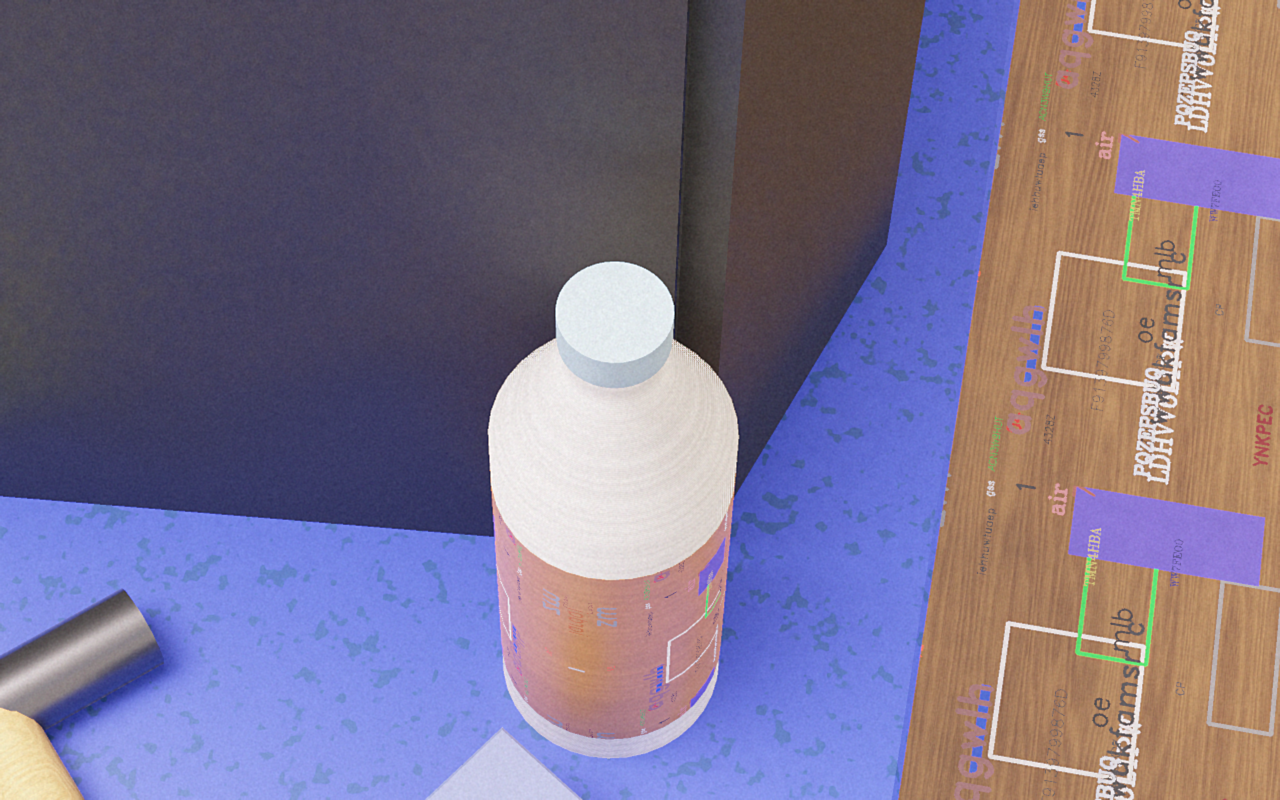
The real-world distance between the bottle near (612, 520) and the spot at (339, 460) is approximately 159 mm.
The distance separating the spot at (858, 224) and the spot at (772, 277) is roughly 90 mm.
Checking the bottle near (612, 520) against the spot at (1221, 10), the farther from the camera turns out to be the spot at (1221, 10).
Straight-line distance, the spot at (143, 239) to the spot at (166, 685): 175 mm.
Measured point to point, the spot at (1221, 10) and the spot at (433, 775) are 1247 mm apart.
